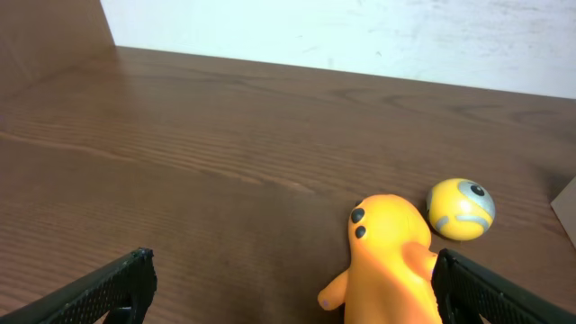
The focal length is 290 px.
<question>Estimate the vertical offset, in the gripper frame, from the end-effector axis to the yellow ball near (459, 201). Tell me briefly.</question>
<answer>The gripper should go 70 mm down.</answer>
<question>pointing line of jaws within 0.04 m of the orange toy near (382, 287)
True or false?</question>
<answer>False</answer>
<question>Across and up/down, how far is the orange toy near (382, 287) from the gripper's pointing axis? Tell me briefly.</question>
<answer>It's 61 mm right and 83 mm down.</answer>
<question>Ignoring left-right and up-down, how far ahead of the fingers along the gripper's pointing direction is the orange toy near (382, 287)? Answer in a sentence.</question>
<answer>The fingertips would come level with the orange toy near (382, 287) after a forward move of 63 mm.</answer>
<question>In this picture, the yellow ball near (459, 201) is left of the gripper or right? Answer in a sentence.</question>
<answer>To center on the yellow ball near (459, 201), the arm must translate right.</answer>
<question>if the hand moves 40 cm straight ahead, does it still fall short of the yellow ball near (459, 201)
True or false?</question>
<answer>False</answer>
